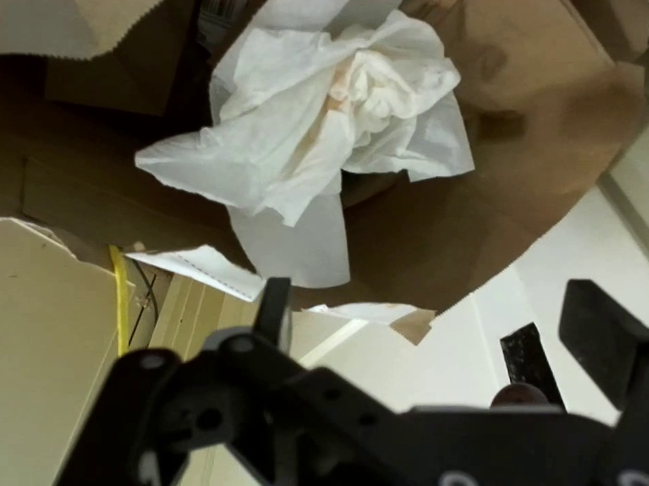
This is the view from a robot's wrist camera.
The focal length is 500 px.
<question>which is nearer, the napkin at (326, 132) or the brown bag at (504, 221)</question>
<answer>napkin</answer>
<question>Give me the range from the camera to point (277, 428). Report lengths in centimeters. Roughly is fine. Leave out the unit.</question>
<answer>10</answer>
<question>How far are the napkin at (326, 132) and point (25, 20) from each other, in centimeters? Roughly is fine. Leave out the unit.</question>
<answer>13</answer>
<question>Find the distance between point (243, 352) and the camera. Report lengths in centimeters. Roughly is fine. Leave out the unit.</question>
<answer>11</answer>
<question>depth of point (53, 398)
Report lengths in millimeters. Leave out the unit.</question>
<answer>1175</answer>
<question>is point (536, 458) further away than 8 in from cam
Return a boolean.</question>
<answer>False</answer>
